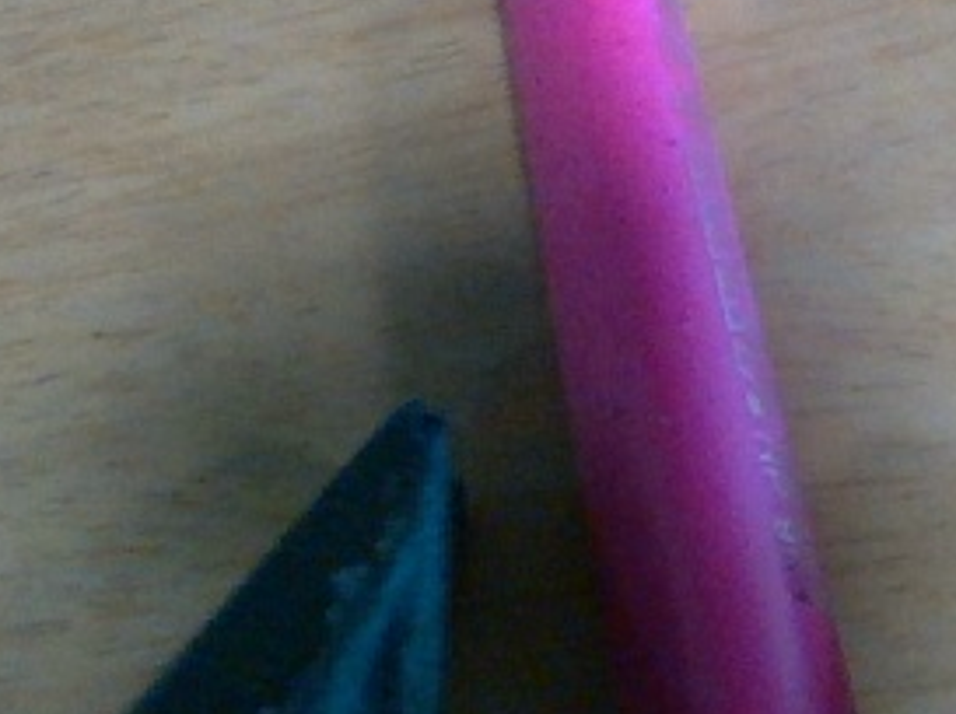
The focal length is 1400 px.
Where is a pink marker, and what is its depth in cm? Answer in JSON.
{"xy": [660, 390], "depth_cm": 9.9}
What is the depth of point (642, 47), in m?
0.11
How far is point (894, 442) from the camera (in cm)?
10.9
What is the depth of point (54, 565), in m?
0.11
